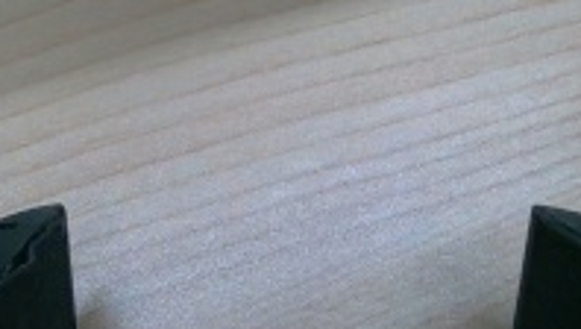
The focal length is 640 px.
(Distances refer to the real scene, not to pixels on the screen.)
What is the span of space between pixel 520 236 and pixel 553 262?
0.107 feet

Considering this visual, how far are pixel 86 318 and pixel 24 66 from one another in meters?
0.058

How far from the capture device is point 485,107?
0.433 ft

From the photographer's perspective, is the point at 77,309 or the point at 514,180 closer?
the point at 77,309

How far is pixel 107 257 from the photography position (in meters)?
0.107

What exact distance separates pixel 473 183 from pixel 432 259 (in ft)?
0.061

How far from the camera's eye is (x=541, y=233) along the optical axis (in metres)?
0.087

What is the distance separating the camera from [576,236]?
81mm

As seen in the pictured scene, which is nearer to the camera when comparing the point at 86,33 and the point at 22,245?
the point at 22,245

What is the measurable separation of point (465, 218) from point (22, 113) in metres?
0.087

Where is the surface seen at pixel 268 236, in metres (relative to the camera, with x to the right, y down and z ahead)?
(-0.004, 0.013, 0.112)

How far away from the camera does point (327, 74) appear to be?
133mm

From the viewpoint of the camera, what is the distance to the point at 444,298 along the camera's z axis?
10.9 cm

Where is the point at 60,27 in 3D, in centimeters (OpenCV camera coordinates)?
(-5.0, -3.0, 13.6)

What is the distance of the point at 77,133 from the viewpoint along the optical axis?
0.121 meters

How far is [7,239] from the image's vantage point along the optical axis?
0.076m

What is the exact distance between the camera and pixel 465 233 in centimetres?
11.6

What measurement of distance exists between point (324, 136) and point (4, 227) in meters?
0.065

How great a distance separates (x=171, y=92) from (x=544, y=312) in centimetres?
7.9

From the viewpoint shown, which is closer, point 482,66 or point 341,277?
point 341,277

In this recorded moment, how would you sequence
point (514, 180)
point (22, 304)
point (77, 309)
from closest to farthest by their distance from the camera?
point (22, 304)
point (77, 309)
point (514, 180)

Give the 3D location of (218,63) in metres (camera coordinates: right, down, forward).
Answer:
(-0.015, -0.021, 0.133)

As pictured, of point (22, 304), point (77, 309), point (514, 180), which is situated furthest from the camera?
point (514, 180)
